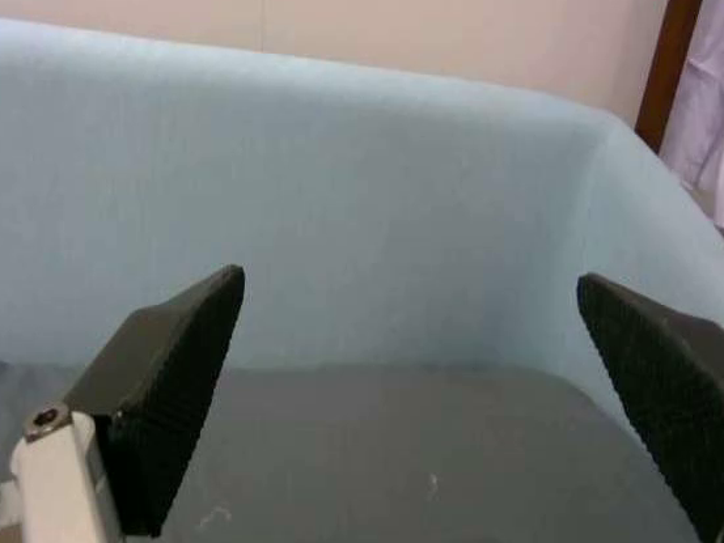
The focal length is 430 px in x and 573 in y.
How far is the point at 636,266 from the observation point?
2.022 feet

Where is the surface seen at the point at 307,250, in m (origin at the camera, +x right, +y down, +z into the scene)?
(-0.089, -0.025, 0.693)

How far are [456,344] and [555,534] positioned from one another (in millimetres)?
310

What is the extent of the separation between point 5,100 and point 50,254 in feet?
0.529

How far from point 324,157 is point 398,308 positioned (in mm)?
236

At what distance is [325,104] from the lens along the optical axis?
2.054 ft

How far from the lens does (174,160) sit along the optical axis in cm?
61.4

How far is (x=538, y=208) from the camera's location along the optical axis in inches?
28.62

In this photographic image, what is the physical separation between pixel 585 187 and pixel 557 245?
0.289ft

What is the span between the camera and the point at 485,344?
788 mm

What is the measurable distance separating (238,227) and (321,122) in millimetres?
176

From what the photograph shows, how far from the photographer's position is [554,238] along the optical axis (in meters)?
0.750

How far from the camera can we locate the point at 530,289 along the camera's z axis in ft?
2.534

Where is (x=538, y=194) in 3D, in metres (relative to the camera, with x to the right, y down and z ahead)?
(0.304, -0.099, 0.720)

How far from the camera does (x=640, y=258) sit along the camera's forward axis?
61.4 centimetres

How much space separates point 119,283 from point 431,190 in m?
0.499

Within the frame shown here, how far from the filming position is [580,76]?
0.822 metres

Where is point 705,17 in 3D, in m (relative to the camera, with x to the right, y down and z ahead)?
(0.562, -0.312, 0.679)
